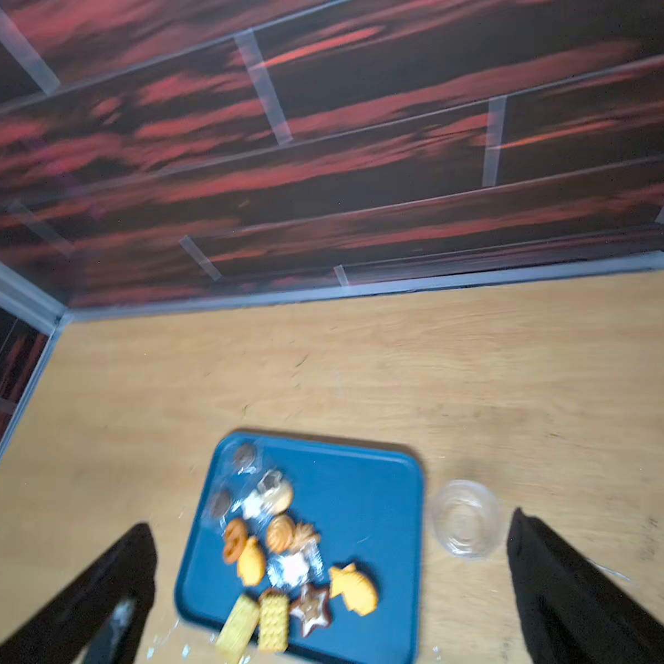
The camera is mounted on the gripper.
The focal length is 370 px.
The gap from the gripper tips to the yellow fish located at (x=352, y=584) is around 39.4 centimeters.
The gap from the gripper tips to the blue tray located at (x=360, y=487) is around 41.5 centimeters.
